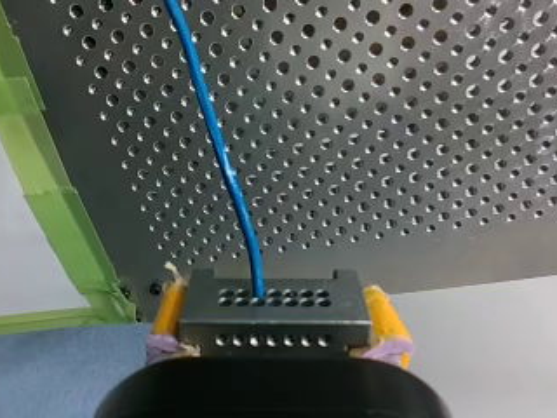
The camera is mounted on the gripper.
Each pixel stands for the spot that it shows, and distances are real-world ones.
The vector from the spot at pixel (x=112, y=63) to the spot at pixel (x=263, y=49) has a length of 0.101 metres.
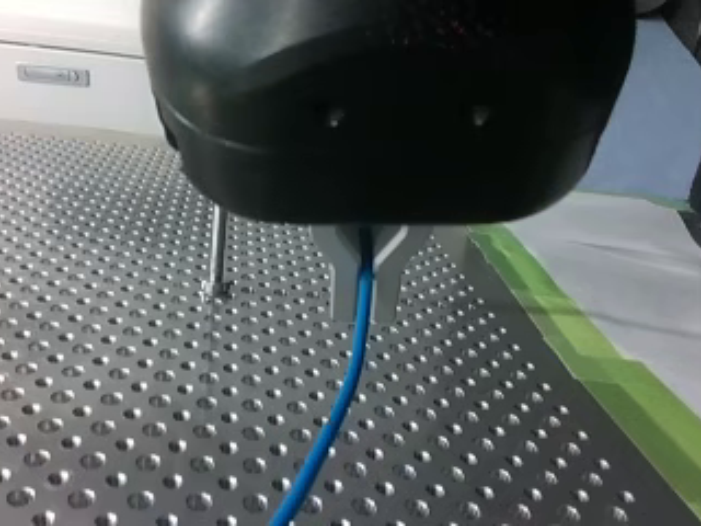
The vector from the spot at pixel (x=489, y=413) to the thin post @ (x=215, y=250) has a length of 0.177 metres.
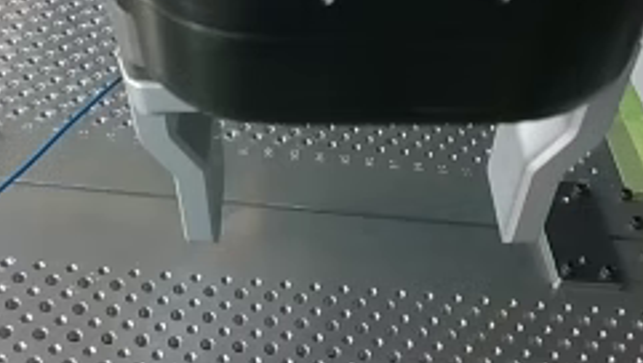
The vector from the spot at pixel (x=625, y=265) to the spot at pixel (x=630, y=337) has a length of 0.065 metres.
